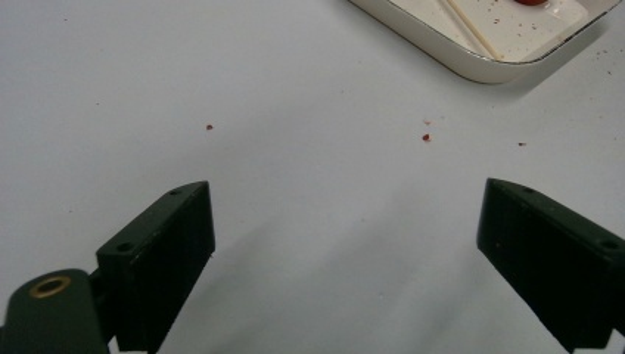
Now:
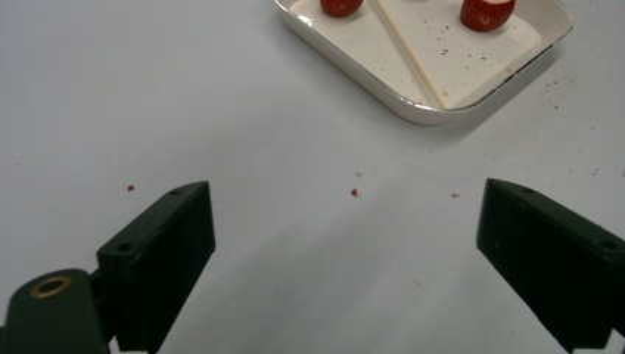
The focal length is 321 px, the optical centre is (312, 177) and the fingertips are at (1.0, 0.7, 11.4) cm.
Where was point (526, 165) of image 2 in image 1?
[587, 121]
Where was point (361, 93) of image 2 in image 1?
[420, 54]
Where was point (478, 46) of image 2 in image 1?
[527, 17]
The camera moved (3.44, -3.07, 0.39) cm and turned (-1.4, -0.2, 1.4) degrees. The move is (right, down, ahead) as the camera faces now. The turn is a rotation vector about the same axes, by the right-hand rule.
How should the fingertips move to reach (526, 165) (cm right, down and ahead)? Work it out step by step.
Same point in image 1: (587, 121)
Lens distortion: small
Corrected for the turn = (587, 121) rotated by (1.4, 0.2, -1.4) degrees = (589, 106)
Disparity in x = 589 - 526 = 63 px
Pixels from centre = 589 - 312 = 277 px
Depth = (focal length * move right - pixels from centre * move ahead) / disparity = (321 * 3.44 - 277 * 0.39) / 63 = (1104.24 - 108.03) / 63 = 996.21 / 63 = 15.8 cm
Right of the camera = (x - centre x) * depth / focal length = (526 - 312) * 15.8 / 321 = 10.5 cm
Down from the camera = (y - centre y) * depth / focal length = (165 - 177) * 15.8 / 321 = -0.6 cm
Offset = (right, down, depth) - fingertips = (10.5, -0.6, 15.8) - (1.0, 0.7, 11.4) = (9.5, -1.3, 4.4) cm
Is that point where the fingertips would close? no
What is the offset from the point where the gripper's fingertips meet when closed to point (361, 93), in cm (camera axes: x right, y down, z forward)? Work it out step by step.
Same point in image 1: (420, 54)
Lens distortion: small
Corrected for the turn = (420, 54) rotated by (1.4, 0.2, -1.4) degrees = (419, 42)
Disparity in x = 419 - 361 = 58 px
Pixels from centre = 419 - 312 = 107 px
Depth = (focal length * move right - pixels from centre * move ahead) / disparity = (321 * 3.44 - 107 * 0.39) / 58 = (1104.24 - 41.73) / 58 = 1062.51 / 58 = 18.3 cm
Right of the camera = (x - centre x) * depth / focal length = (361 - 312) * 18.3 / 321 = 2.8 cm
Down from the camera = (y - centre y) * depth / focal length = (93 - 177) * 18.3 / 321 = -4.8 cm
Offset = (right, down, depth) - fingertips = (2.8, -4.8, 18.3) - (1.0, 0.7, 11.4) = (1.8, -5.5, 6.9) cm
Is that point where the fingertips would close? no
